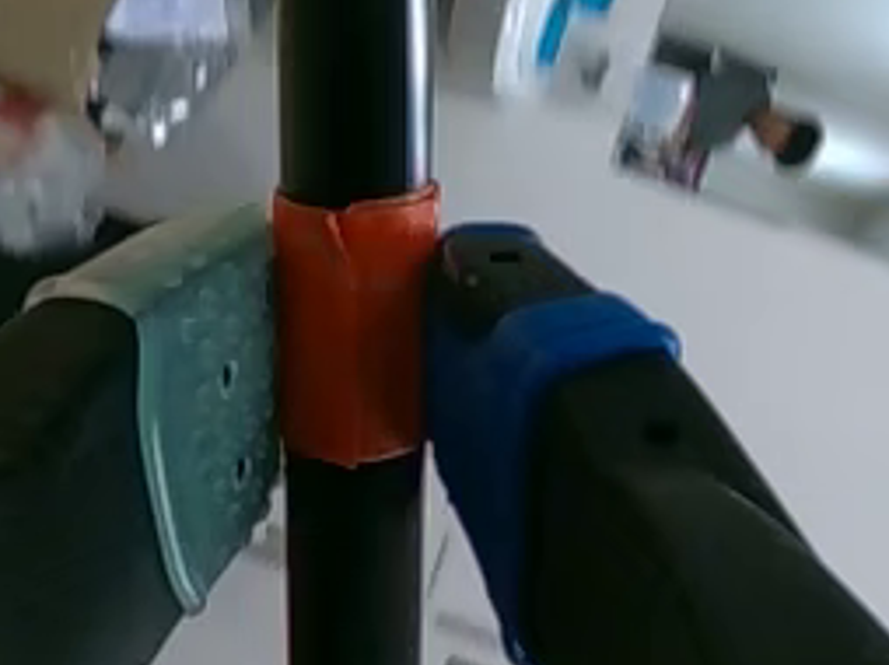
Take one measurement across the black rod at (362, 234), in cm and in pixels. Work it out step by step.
Actual span ≈ 1.3 cm
Endpoints: (274, 234), (432, 234)
Apparent span = 432 - 274 = 158 px
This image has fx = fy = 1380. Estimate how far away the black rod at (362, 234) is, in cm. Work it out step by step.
Distance = focal length * actual span / apparent span = 1380 * 1.3 / 158 = 11.4 cm
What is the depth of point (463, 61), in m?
2.101
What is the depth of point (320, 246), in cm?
11.5
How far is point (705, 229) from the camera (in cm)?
227.5
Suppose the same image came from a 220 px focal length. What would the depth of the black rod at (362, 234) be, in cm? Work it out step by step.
Distance = focal length * actual span / apparent span = 220 * 1.3 / 158 = 1.8 cm
